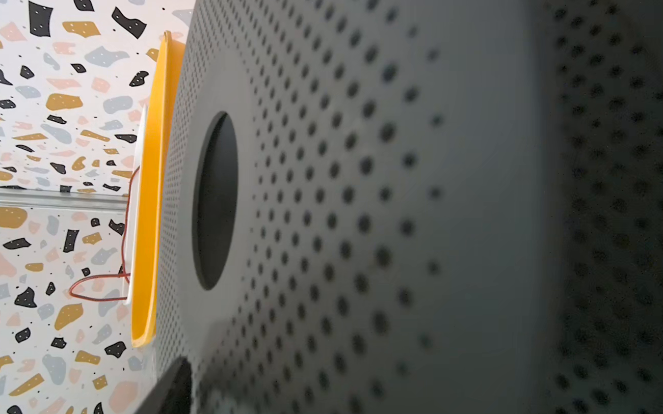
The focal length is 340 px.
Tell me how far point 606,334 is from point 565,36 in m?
0.06

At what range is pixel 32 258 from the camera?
69.7 cm

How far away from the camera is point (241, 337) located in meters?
0.08

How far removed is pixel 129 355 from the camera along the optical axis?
755mm

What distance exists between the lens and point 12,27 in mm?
353

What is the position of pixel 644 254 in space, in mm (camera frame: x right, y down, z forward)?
(57, 8, 75)

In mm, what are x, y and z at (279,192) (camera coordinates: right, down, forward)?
(-11, -3, 67)

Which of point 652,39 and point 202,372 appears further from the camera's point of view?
point 202,372

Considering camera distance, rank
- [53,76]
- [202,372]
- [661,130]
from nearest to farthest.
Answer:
1. [661,130]
2. [202,372]
3. [53,76]

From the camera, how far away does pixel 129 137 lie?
0.59m

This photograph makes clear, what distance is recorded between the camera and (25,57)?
39.4 cm

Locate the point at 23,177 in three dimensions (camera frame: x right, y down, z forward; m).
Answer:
(-0.671, -0.057, 0.652)

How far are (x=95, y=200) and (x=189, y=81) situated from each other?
32.16 inches

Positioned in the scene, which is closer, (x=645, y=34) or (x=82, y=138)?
(x=645, y=34)

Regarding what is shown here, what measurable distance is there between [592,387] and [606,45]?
66mm

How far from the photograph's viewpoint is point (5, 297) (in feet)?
2.15

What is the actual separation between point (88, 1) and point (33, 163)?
44.4 centimetres

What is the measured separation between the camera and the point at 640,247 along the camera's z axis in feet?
0.25

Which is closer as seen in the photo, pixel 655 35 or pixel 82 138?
pixel 655 35

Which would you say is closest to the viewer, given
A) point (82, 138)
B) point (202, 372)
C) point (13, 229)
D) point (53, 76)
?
point (202, 372)

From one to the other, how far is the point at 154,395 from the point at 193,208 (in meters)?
0.07

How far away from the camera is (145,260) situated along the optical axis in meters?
0.33

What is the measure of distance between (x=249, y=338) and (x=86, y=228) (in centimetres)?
90.9
